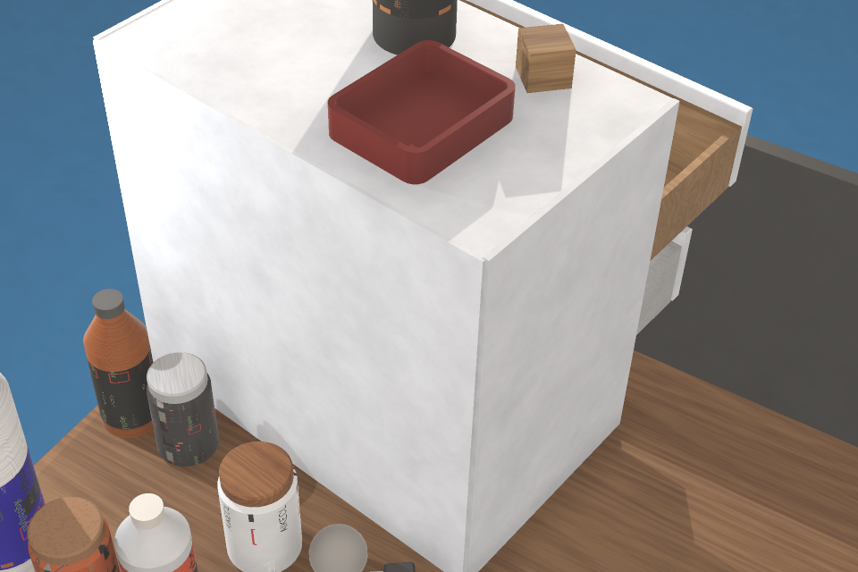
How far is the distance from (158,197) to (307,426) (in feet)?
0.887

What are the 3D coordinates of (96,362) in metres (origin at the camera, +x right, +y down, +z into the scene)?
(-0.336, 0.077, 1.330)

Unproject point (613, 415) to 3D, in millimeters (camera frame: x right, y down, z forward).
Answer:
(196, 137, 1403)

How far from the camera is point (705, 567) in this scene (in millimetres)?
1304

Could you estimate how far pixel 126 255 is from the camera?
298.4cm

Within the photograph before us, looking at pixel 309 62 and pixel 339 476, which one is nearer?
pixel 309 62

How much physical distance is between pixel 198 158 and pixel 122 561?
0.367 meters

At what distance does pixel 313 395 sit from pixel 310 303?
0.421ft

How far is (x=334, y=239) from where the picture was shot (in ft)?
3.614

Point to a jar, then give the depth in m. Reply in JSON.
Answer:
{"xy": [260, 508], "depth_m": 1.211}

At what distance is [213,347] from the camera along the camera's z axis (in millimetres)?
1361

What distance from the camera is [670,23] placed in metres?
3.713

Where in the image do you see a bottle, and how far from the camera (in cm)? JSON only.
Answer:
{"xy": [119, 365], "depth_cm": 132.9}

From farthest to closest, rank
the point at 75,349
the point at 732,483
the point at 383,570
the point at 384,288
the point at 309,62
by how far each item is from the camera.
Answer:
the point at 75,349 > the point at 732,483 > the point at 383,570 > the point at 309,62 > the point at 384,288

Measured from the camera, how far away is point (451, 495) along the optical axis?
1.204m

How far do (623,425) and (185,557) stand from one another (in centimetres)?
50.3

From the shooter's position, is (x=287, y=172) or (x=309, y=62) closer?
(x=287, y=172)

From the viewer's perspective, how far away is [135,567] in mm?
1174

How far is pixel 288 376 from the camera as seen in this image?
4.225 feet
